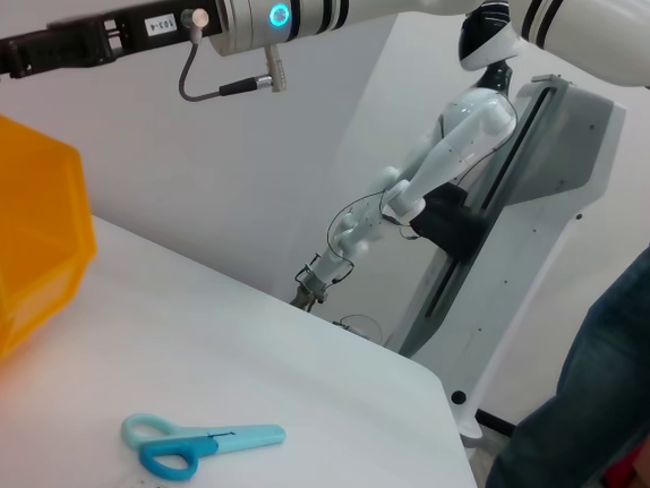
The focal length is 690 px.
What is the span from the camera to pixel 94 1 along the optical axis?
2.437 ft

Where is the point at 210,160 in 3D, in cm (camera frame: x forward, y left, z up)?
(77.9, 13.0, 9.5)

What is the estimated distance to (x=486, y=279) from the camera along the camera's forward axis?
6.584 feet

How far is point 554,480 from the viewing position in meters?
1.407

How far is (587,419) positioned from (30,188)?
117.6 cm

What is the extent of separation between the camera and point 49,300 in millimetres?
422

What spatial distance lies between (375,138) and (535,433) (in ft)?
3.774

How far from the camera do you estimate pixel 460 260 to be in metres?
2.067

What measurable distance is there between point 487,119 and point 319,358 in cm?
134.2

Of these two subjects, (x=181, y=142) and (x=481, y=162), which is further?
(x=481, y=162)

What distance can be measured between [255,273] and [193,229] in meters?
0.089

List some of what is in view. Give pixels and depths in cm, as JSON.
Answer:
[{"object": "slanted grey column", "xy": [541, 190], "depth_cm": 193.2}]

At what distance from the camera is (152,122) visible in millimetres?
770

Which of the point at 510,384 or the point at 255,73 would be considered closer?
the point at 255,73

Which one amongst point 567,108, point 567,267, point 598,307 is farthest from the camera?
point 567,267

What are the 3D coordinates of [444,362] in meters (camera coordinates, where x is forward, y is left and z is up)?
(2.078, -0.357, -0.357)

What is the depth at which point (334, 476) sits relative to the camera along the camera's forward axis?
45.8 cm

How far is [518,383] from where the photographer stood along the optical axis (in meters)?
2.945
